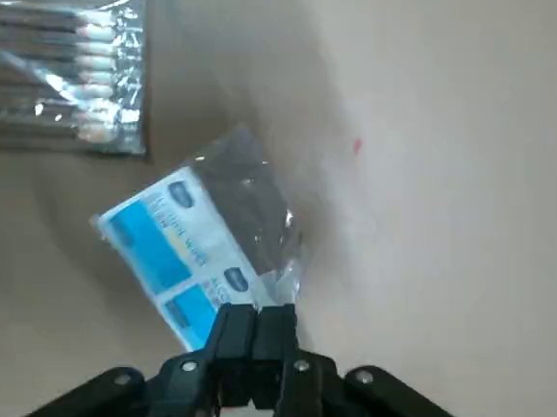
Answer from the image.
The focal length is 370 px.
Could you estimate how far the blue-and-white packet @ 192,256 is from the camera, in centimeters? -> 15.7 cm
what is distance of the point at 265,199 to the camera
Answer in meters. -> 0.175 m
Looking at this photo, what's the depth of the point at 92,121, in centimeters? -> 16.3 cm
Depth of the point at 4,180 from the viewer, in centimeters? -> 16.6 cm
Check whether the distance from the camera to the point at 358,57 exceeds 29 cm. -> no
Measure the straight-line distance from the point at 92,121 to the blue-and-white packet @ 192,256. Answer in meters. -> 0.074 m
